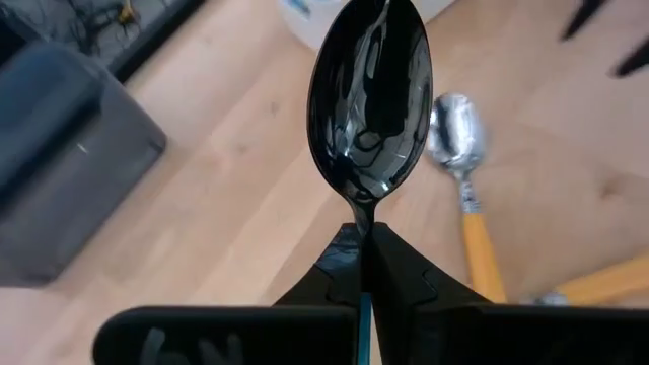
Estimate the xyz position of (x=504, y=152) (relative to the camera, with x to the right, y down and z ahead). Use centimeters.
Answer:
(12.9, -2.4, 23.7)

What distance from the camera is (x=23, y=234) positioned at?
9.77 inches

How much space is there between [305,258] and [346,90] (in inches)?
6.50

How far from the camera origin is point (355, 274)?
0.070 meters

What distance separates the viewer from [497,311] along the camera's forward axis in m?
0.035

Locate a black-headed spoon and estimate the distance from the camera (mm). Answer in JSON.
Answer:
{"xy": [370, 101], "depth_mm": 95}

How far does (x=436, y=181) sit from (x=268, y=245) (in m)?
0.134

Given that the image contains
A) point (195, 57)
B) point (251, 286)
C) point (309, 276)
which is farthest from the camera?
point (195, 57)

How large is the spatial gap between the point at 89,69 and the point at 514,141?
347 millimetres

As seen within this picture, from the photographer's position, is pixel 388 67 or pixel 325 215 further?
pixel 325 215

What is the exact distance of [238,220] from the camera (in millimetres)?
265

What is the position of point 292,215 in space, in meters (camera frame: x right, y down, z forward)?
(-0.027, 0.023, 0.255)

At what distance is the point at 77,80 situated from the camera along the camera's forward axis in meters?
0.333

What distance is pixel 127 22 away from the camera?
6.649ft

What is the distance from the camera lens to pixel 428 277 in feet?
0.224

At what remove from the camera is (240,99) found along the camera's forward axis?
32.7 cm

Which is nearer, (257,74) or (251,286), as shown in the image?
(251,286)
